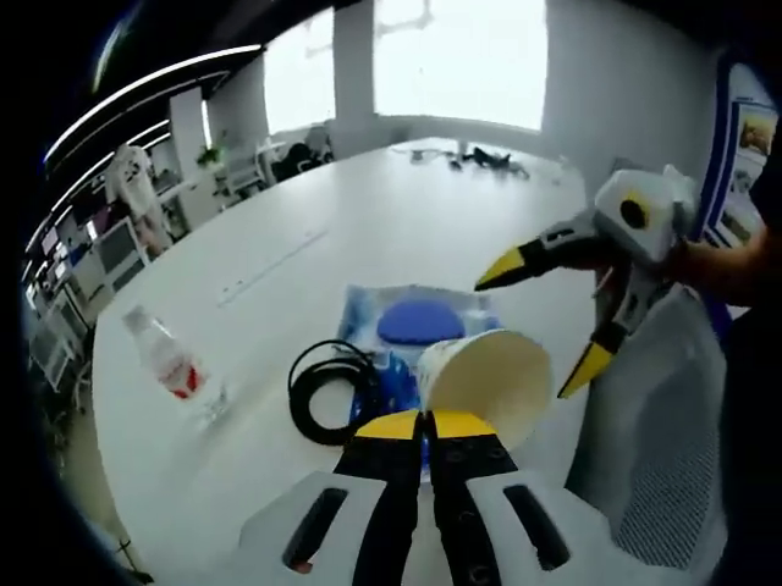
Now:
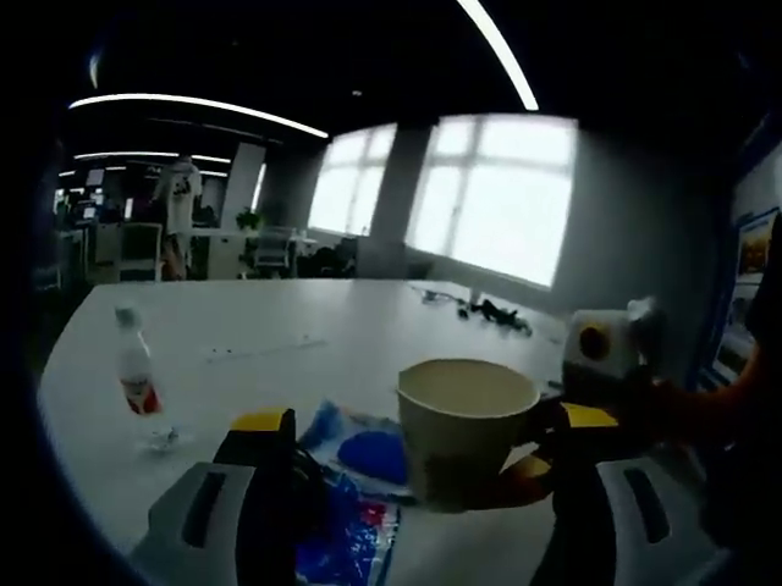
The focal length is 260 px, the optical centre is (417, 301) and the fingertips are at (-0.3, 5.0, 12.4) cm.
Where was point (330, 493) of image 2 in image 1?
[383, 378]
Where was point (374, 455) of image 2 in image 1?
[415, 322]
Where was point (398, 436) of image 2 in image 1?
[430, 298]
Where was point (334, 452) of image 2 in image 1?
[373, 334]
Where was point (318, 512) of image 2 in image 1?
[377, 401]
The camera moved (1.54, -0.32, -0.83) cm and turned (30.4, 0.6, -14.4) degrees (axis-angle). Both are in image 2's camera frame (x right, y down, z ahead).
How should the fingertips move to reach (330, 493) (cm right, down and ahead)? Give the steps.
In image 1: (383, 378)
Lens distortion: too large to triangulate
Depth: about 19.7 cm
Right of the camera: about -8.7 cm
Down from the camera: about 19.4 cm
Offset = (right, down, depth) - fingertips = (-8.7, 19.4, 19.7) - (-0.3, 5.0, 12.4) = (-8.4, 14.4, 7.3) cm
Between the fingers? no
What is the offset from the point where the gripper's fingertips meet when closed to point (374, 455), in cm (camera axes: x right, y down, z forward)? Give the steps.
In image 1: (415, 322)
Lens distortion: too large to triangulate
Depth: about 27.8 cm
Right of the camera: about -5.3 cm
Down from the camera: about 19.3 cm
Offset = (right, down, depth) - fingertips = (-5.3, 19.3, 27.8) - (-0.3, 5.0, 12.4) = (-5.0, 14.3, 15.4) cm
Between the fingers? no
